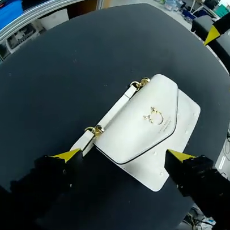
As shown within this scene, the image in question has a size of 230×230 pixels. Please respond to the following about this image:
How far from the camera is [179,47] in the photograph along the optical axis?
371mm

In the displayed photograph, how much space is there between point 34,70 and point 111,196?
0.346 metres

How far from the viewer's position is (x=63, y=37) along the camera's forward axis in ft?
0.953

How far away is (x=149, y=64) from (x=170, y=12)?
3690 millimetres

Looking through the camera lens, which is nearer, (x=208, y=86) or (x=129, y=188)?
(x=129, y=188)

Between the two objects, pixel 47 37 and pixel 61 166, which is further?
pixel 47 37

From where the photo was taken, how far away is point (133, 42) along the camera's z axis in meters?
0.326

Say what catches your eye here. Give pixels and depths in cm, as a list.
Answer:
- bag [141,124]: 19.6 cm

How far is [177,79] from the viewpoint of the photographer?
1.029 feet

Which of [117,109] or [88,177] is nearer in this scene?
[88,177]

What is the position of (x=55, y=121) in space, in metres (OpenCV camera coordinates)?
(-0.122, 0.015, 0.225)

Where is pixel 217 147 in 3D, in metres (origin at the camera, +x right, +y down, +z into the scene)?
(0.334, 0.112, 0.276)

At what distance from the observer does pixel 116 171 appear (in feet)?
0.717

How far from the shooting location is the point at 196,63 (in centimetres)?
36.5

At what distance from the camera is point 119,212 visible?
0.192 meters

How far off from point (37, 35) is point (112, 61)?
0.998 meters

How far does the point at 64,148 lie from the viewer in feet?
0.704

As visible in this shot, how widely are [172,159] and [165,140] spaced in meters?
0.102
